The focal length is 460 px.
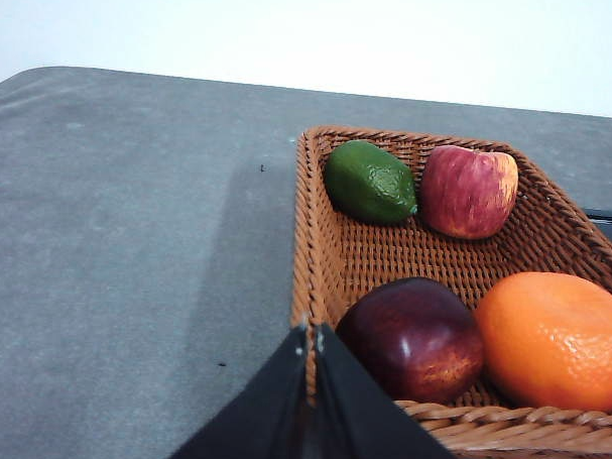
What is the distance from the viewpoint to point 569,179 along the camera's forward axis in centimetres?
51.4

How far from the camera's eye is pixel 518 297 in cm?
22.5

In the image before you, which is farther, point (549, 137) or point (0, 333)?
point (549, 137)

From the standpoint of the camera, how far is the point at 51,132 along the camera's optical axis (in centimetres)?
48.3

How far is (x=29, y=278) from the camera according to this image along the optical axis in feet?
0.986

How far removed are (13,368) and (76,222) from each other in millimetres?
140

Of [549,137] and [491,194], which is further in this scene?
[549,137]

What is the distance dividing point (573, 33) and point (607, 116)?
158mm

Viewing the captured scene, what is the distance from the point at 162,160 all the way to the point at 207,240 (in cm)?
14.3

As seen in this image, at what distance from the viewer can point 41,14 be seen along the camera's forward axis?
637 mm

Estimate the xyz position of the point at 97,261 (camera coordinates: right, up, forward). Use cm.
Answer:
(-14.4, -2.2, 32.2)

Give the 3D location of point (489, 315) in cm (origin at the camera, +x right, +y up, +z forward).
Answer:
(9.2, -4.3, 22.8)

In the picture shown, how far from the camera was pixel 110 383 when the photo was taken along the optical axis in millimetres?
242

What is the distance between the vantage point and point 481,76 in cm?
68.7

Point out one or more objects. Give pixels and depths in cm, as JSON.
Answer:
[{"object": "red-yellow apple", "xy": [469, 189], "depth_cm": 32.6}, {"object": "basket", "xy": [313, 219], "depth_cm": 27.1}, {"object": "dark red fruit", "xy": [413, 336], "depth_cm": 19.7}, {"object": "orange", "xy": [549, 340], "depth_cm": 20.4}]

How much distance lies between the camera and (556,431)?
16.6 cm

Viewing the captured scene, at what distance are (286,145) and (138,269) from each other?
25.0cm

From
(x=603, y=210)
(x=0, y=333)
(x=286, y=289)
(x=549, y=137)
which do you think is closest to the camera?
(x=0, y=333)
